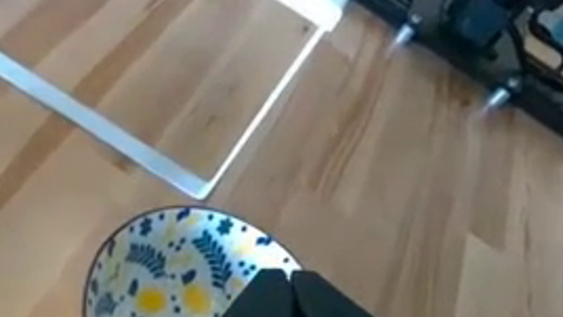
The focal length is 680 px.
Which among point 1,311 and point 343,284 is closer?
point 1,311

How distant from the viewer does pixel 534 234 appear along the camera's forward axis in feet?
1.815

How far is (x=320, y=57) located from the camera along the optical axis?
567 millimetres

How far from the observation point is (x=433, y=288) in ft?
1.504

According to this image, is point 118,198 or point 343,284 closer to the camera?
point 118,198

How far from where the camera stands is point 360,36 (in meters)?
0.619

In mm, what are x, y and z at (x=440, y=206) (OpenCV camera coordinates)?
(118, 37, 517)

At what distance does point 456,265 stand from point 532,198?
0.141 metres

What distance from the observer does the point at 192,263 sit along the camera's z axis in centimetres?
34.2

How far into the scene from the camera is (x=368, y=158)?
0.513 metres

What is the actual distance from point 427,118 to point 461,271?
0.153m

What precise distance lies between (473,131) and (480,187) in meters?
0.069

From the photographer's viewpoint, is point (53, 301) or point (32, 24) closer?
point (53, 301)

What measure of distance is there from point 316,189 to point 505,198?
7.46 inches

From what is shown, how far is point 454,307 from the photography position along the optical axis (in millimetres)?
456

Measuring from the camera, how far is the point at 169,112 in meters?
0.443

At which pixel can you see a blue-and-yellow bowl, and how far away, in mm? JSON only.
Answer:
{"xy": [175, 299], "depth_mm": 339}

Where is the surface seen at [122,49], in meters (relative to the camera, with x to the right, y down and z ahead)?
(-0.108, -0.074, 0.460)
